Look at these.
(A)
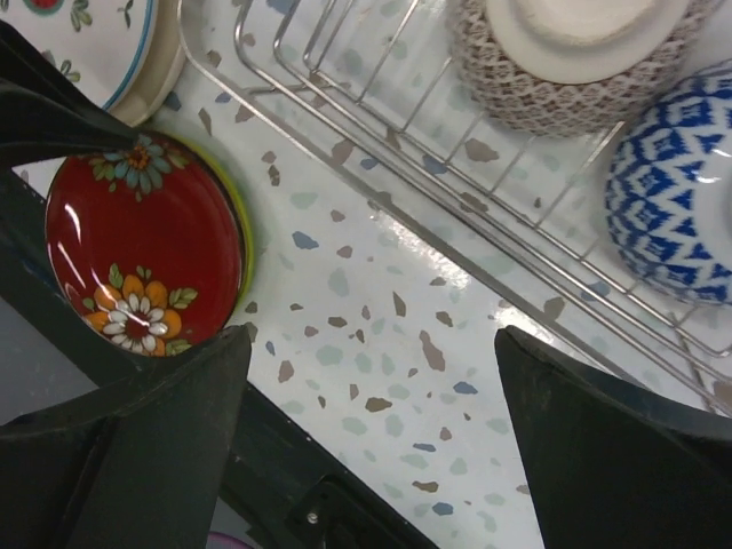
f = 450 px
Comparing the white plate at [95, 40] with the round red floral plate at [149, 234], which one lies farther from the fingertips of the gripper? The white plate.
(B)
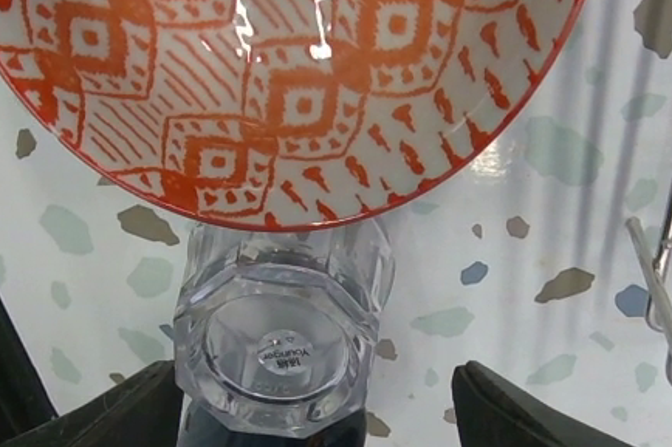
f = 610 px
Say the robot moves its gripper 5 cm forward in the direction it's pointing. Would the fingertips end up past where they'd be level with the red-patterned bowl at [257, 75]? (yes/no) No.
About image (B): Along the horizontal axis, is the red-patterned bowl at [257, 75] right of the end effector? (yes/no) No.
